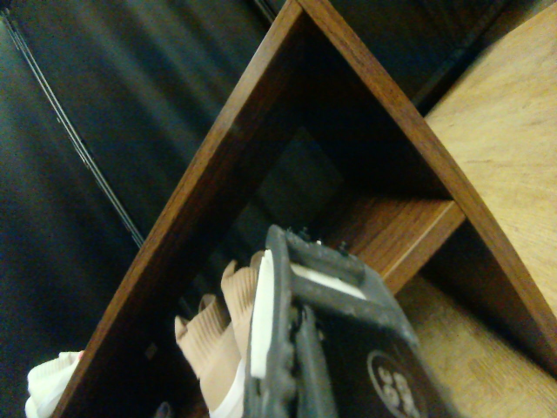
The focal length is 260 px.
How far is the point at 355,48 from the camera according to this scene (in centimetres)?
14.7

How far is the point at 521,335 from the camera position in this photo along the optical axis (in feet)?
0.547

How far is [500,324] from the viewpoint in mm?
188

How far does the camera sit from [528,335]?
6.23 inches

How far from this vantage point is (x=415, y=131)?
0.148 meters

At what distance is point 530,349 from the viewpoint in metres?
0.164

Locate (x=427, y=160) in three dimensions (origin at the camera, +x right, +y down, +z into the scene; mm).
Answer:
(95, -12, 151)

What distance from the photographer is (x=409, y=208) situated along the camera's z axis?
0.651 feet

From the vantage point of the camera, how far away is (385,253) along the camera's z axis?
7.06 inches

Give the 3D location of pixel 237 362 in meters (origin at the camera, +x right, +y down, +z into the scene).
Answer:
(-0.019, 0.136, 0.196)

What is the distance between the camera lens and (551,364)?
15.0 cm

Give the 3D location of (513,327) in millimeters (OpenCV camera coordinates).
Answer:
(167, 97, 171)
